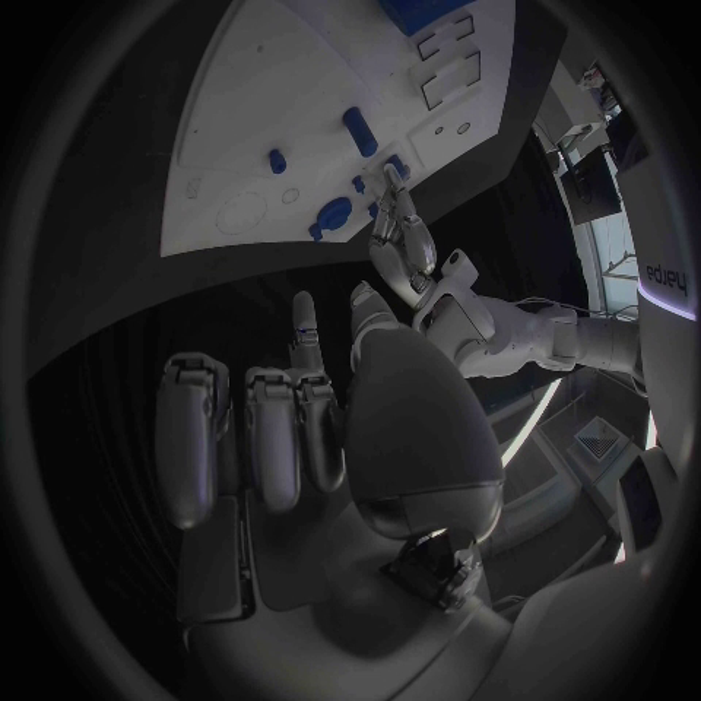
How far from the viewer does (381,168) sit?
228 mm

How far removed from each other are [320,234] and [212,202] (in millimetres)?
191

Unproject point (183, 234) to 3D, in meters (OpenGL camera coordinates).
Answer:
(-0.174, 0.099, -0.151)

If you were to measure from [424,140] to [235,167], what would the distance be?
0.239m

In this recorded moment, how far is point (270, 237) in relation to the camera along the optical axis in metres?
0.268

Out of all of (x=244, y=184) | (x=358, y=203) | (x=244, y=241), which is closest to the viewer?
(x=244, y=184)

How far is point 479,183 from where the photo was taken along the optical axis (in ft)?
1.406

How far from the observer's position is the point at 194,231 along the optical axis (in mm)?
161

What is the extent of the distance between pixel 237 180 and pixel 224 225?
59 mm

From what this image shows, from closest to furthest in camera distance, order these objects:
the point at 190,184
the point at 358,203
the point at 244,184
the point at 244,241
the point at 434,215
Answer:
the point at 190,184 → the point at 244,184 → the point at 244,241 → the point at 358,203 → the point at 434,215

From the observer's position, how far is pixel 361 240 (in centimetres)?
50.3

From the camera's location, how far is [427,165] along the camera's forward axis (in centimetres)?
26.4

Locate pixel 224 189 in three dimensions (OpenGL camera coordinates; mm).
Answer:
(-117, 124, -142)

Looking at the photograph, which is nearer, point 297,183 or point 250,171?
point 250,171

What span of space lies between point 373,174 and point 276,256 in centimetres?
20.8

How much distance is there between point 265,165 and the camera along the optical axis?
13.4cm

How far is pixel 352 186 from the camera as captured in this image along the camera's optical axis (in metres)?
0.253

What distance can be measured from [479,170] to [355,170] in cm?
39.2

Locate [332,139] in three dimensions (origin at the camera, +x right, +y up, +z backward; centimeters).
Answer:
(-1.3, 16.0, -14.4)

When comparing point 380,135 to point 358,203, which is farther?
point 358,203

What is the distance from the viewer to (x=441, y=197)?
0.450 m

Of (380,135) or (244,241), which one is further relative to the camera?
(244,241)

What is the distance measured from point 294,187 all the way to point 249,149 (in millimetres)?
93
